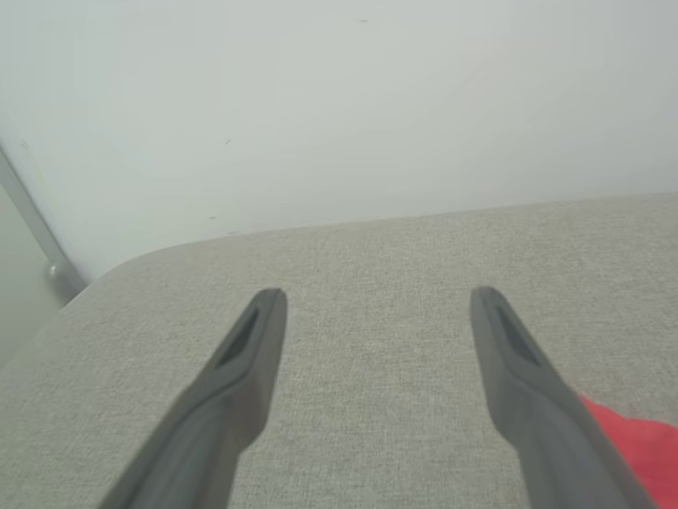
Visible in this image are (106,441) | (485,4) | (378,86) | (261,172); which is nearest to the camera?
(106,441)

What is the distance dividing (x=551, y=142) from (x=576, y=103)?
55 mm

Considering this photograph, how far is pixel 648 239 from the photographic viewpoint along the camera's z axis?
326 mm

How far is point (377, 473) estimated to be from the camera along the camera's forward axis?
216 millimetres

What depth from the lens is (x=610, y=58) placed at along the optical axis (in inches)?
20.25

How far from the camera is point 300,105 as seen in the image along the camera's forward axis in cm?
62.2

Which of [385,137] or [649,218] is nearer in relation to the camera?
[649,218]

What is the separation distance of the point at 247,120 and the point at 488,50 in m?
0.323

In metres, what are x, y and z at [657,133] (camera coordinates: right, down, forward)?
(0.401, -0.154, 0.545)

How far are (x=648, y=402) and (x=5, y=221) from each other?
0.843 m

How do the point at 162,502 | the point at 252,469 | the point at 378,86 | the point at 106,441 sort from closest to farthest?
the point at 162,502 → the point at 252,469 → the point at 106,441 → the point at 378,86

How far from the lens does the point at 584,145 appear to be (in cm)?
57.2

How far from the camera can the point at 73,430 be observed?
297 millimetres

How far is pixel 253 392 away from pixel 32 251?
0.837m

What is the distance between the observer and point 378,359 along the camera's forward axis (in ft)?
0.913

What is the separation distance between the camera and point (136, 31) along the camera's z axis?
0.612m

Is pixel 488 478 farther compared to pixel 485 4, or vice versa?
pixel 485 4

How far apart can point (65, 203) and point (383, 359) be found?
0.693m

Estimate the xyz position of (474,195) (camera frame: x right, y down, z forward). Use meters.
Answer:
(0.190, -0.083, 0.638)

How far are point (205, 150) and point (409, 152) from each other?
288mm

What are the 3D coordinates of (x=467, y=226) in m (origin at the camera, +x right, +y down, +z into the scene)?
(0.116, -0.026, 0.412)

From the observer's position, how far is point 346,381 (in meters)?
0.269
